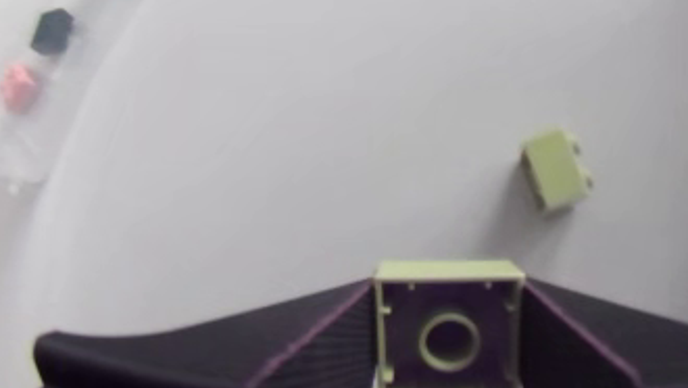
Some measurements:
Depth reading at the lime brick at (449, 334)? -> Estimated at 9.9 centimetres.
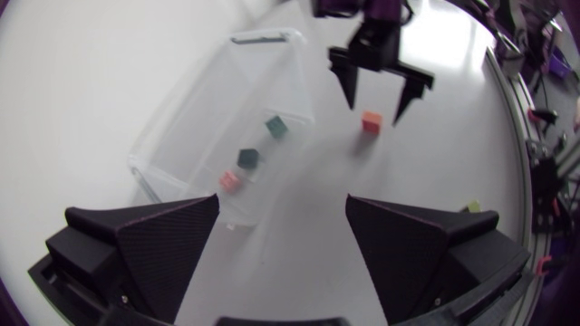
Depth reading at pixel (424, 74)? -> Estimated at 20.7 centimetres.
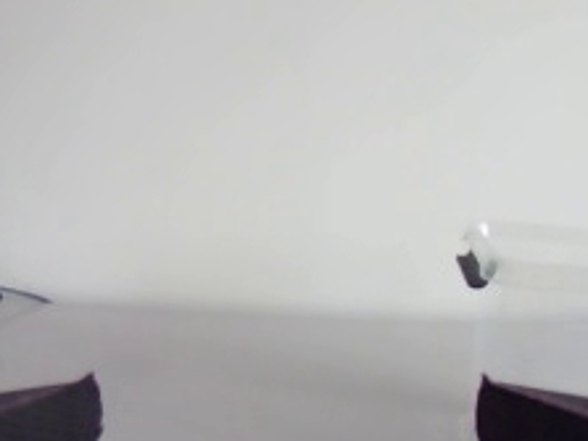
Depth reading at pixel (151, 220)? -> Estimated at 79.4 centimetres.
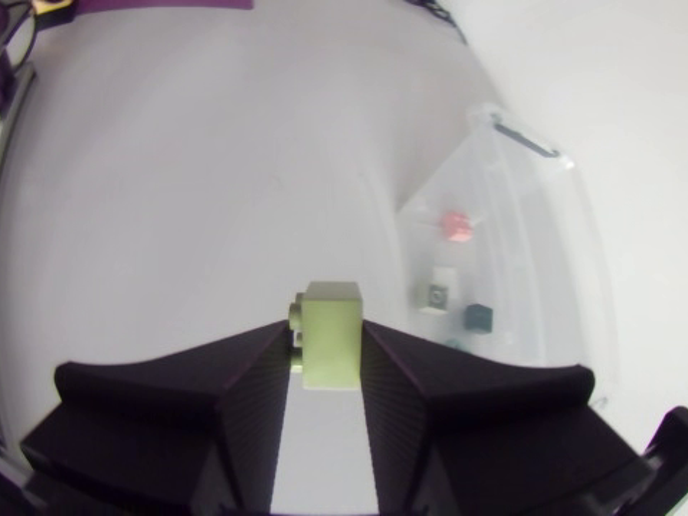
Depth reading at pixel (273, 221)? -> Estimated at 31.9 centimetres.
